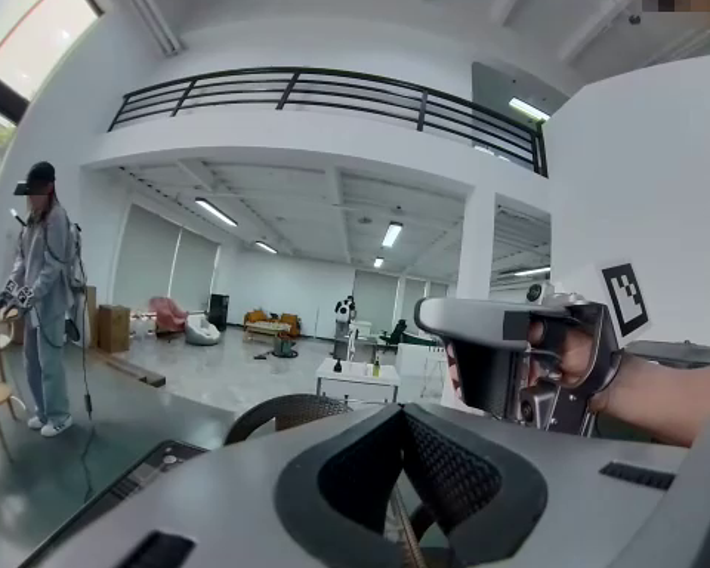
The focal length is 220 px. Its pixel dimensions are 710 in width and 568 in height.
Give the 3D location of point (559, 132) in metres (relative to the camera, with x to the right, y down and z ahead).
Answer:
(2.054, -1.676, 1.503)

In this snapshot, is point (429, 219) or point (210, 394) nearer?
point (210, 394)

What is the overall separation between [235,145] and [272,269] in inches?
155.85

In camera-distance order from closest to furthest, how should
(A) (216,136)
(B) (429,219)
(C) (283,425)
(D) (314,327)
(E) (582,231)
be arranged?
(C) (283,425)
(E) (582,231)
(A) (216,136)
(B) (429,219)
(D) (314,327)

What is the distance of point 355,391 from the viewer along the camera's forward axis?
65.87 inches

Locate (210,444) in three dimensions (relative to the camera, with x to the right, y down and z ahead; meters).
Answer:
(-0.991, 1.018, 1.180)

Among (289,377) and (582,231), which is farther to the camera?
(289,377)

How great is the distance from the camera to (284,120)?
1.763m

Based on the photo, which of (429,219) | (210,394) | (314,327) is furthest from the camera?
(314,327)

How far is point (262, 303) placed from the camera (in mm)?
5499

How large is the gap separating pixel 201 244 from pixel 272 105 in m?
4.357

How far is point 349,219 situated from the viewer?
12.232 feet

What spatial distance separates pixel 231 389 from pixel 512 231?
4.357 metres

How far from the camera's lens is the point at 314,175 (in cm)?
251.8

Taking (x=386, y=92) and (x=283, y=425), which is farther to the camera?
(x=386, y=92)

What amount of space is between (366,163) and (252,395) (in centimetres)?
279.8

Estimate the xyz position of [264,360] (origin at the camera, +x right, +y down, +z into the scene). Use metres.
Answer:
(-1.685, 1.358, 3.910)

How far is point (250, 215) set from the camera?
13.272ft

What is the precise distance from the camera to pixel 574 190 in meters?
1.372

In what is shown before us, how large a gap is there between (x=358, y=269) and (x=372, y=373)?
3849 millimetres

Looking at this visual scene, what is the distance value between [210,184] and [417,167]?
2699 mm

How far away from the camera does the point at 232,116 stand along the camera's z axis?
5.879 ft

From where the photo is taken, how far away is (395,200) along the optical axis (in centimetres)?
281.3
